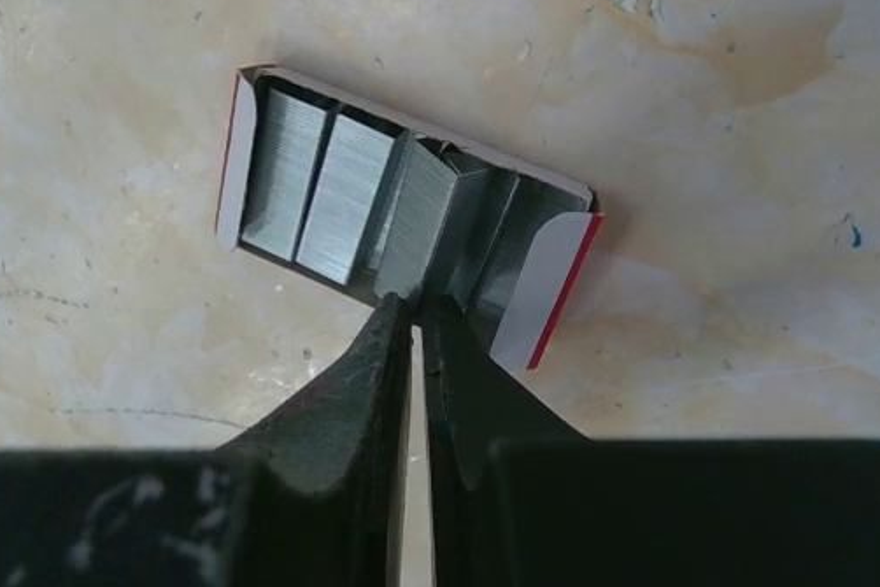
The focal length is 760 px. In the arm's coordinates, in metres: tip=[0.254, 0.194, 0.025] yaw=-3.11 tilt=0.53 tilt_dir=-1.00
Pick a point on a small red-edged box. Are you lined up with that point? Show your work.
Small red-edged box: pixel (567, 232)
Spot straight below the gripper: (438, 275)
Offset right in the image ≈ 0.028 m
Offset up in the image ≈ 0.019 m
Image right, in the arm's axes = (cos(yaw), sin(yaw)) = (cos(-3.11), sin(-3.11)) = (-1.000, -0.032)
Image up, in the arm's axes = (-sin(yaw), cos(yaw)) = (0.032, -1.000)
Move = offset right * image right + offset up * image up = 0.028 * (-1.000, -0.032) + 0.019 * (0.032, -1.000) = (-0.027, -0.020) m
New position = tip + move = (0.254, 0.194) + (-0.027, -0.020) = (0.227, 0.174) m
Distance to move = sqrt((-0.027)^2 + (-0.020)^2) = 0.034 m
Lined up (within 0.02 m)? 0.034 >= 0.02, so no
